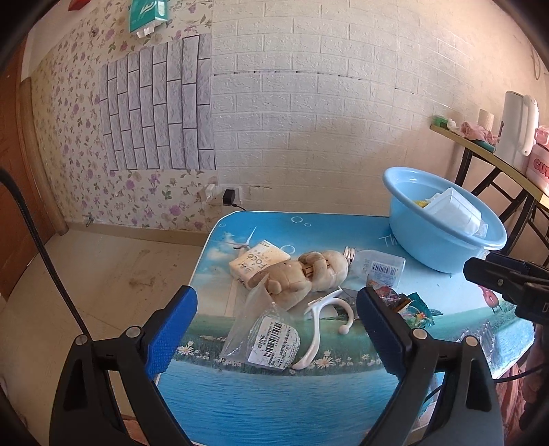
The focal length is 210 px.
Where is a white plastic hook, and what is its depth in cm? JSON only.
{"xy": [316, 326], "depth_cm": 18.7}
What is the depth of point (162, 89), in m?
0.626
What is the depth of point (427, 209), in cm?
20.9
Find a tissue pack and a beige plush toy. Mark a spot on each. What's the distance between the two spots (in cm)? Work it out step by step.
Tissue pack: at (257, 262), depth ≈ 24.5 cm
Beige plush toy: at (302, 276), depth ≈ 20.1 cm
Offset across the image ≈ 4.7 cm
Depth offset = 24.5 − 20.1 = 4.4 cm
Total distance = √(offset across the image² + depth offset²) = √(4.7² + 4.4²) = 6.4 cm
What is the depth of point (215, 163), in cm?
82.7
